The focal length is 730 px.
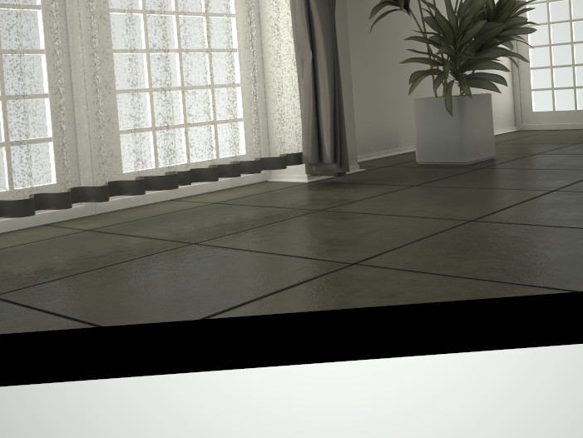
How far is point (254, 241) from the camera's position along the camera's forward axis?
2.22m

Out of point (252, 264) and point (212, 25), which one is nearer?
point (252, 264)

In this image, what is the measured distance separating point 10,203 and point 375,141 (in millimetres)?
2494

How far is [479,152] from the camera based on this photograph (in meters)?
3.81

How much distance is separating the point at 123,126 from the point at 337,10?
144 cm

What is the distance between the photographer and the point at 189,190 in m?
3.35

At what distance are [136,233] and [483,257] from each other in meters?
1.23

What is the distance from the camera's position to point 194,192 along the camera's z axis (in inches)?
133

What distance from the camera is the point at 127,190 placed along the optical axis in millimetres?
2763

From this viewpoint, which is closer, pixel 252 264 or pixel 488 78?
pixel 252 264

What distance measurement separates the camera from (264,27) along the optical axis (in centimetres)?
319

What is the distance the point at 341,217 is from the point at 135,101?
0.88m

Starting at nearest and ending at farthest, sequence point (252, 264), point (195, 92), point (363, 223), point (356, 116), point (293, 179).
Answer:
point (252, 264) → point (363, 223) → point (195, 92) → point (293, 179) → point (356, 116)

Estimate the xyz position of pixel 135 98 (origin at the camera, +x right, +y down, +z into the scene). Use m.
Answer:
(-0.57, -0.44, 2.70)

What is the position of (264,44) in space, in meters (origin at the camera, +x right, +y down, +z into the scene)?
(-0.12, -0.77, 3.20)

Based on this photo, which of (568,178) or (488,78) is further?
(488,78)

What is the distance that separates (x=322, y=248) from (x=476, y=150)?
6.57 ft

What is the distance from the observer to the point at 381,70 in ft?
14.6

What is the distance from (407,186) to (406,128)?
1.64m

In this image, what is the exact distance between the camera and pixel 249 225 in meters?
2.50

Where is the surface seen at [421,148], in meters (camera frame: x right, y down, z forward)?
(0.70, -0.37, 3.90)

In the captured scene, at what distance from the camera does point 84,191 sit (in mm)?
2667

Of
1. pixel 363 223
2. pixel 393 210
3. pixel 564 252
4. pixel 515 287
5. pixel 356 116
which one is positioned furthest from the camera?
pixel 356 116
